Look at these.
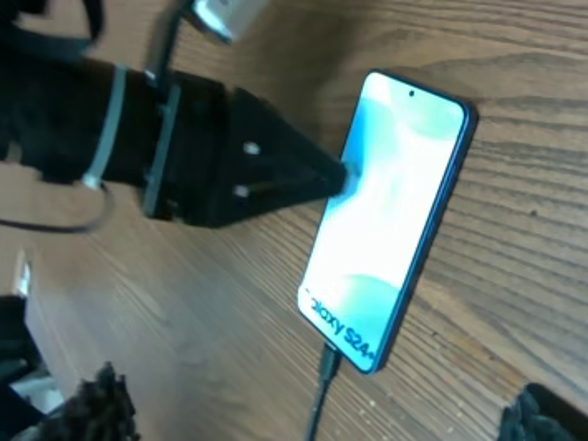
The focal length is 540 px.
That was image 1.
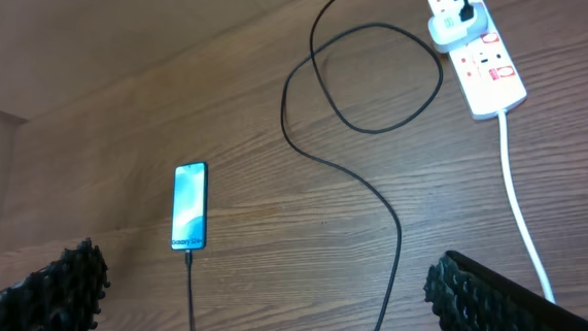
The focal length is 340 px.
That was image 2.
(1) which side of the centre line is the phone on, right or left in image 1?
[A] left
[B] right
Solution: [B] right
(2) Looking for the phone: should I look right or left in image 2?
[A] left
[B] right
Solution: [A] left
